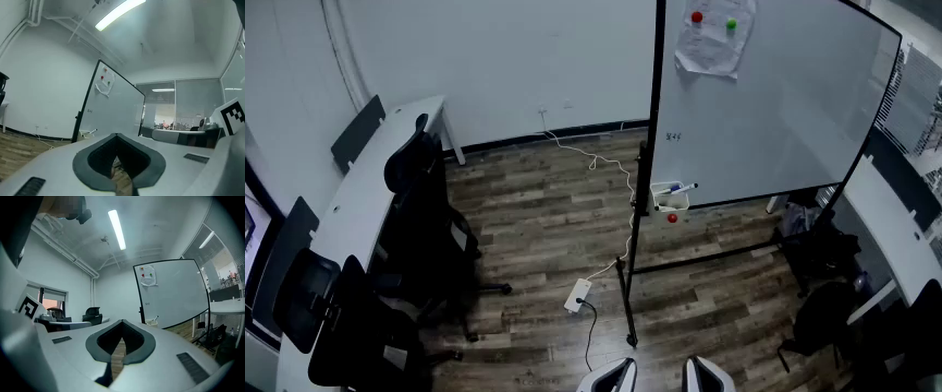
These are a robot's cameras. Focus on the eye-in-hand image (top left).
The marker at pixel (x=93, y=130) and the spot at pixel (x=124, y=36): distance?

9.1 ft.

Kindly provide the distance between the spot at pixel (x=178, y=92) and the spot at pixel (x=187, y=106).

1.3 ft.

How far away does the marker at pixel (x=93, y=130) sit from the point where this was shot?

2.1 ft.

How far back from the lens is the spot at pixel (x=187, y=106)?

5.3 ft.

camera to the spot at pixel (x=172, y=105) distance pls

6.0 ft.

